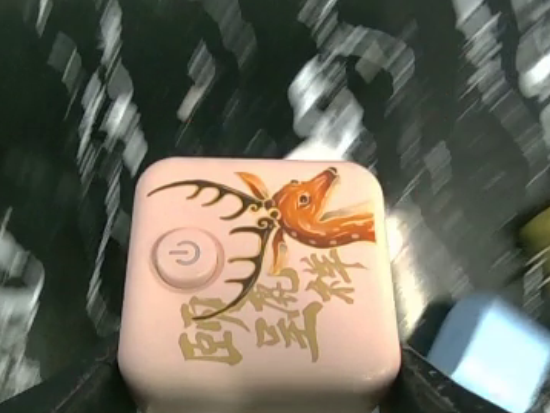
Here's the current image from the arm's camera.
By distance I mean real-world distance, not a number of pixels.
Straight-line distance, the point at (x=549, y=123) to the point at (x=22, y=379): 28.6 centimetres.
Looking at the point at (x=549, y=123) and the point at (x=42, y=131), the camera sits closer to the point at (x=42, y=131).
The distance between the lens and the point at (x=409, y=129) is 29.8 centimetres.
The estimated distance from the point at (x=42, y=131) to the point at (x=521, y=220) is 23.3 centimetres.
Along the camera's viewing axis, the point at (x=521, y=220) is 31.0 centimetres out.
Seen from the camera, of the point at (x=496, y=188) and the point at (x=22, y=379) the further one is the point at (x=496, y=188).
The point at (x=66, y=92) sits 25.3 centimetres from the camera.
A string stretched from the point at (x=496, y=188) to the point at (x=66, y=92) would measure 21.0 centimetres.
